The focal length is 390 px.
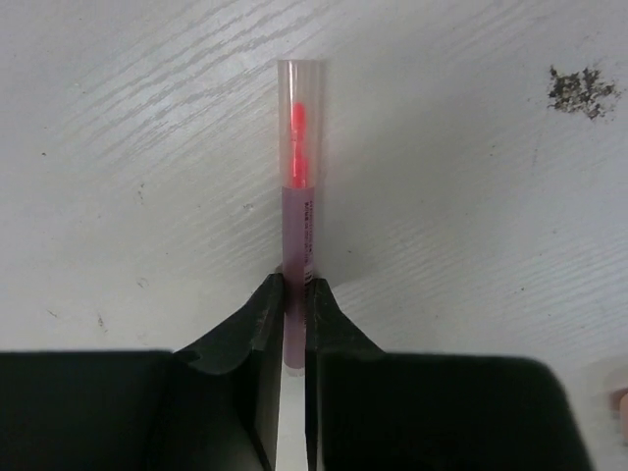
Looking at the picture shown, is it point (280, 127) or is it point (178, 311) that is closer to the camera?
point (280, 127)

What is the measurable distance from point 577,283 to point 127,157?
173 millimetres

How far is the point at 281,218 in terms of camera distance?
14.0 centimetres

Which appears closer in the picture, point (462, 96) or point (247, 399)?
point (247, 399)

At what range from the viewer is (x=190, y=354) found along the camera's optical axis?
7.4 cm

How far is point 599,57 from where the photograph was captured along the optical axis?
11.5 centimetres

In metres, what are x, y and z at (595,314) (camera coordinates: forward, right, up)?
(0.151, 0.113, -0.029)

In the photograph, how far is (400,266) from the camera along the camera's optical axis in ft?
0.479

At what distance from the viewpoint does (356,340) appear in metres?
0.086

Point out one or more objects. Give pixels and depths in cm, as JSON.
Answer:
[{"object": "thin pink pen", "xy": [300, 197], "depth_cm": 13.3}]

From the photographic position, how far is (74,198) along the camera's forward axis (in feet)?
0.462

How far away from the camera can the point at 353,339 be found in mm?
86

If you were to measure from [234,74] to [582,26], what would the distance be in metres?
0.105

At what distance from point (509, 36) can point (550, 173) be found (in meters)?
0.047

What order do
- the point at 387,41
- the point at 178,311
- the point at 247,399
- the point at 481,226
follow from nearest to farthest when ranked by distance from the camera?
the point at 247,399 → the point at 387,41 → the point at 481,226 → the point at 178,311

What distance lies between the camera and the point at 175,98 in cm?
12.5

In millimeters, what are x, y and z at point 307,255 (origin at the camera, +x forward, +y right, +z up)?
(143, -1, -5)

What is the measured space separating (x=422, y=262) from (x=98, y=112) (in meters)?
0.126
